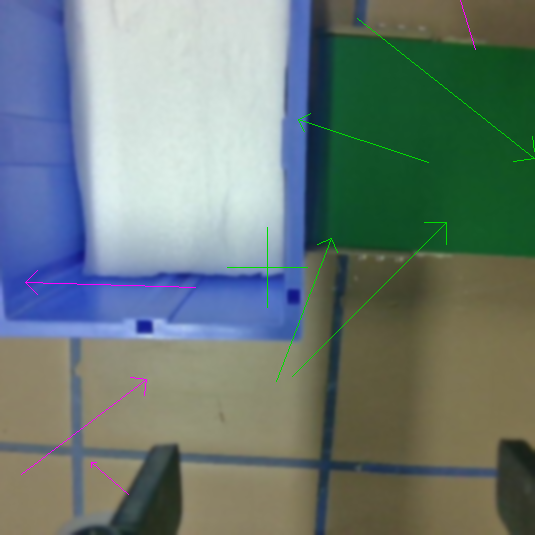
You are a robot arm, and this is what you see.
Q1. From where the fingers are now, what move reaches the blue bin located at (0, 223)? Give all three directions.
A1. 19.8 cm left; 6.7 cm up; 17.3 cm forward

